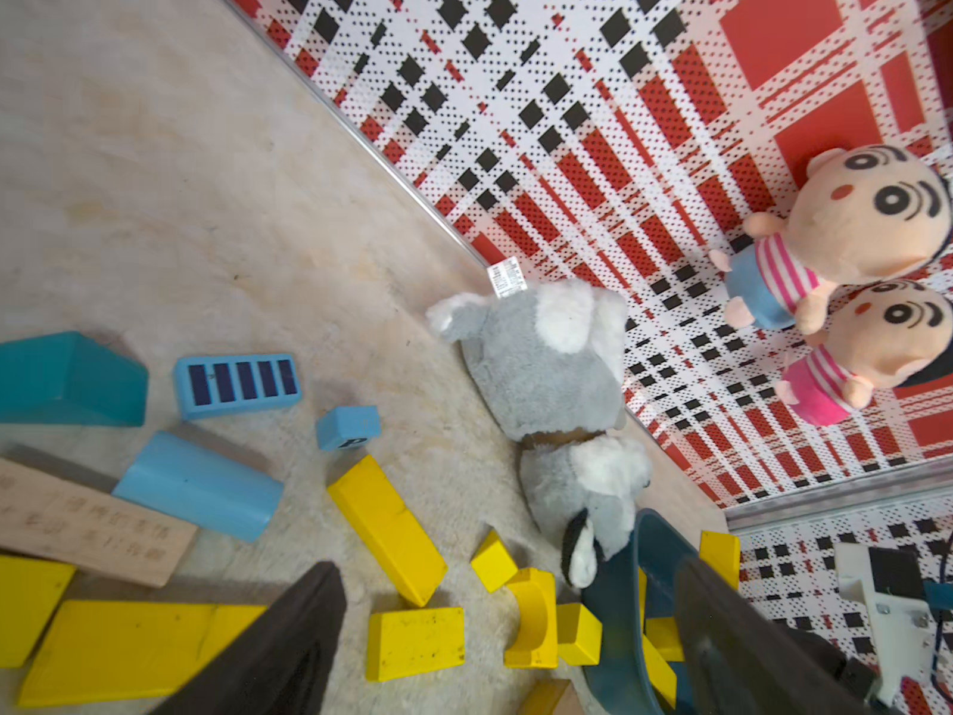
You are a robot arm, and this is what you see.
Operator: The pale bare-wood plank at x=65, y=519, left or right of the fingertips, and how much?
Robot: 17.3 centimeters to the left
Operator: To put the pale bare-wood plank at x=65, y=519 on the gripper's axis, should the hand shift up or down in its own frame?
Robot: down
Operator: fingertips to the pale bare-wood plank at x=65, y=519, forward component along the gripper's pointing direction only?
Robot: 5.0 centimeters
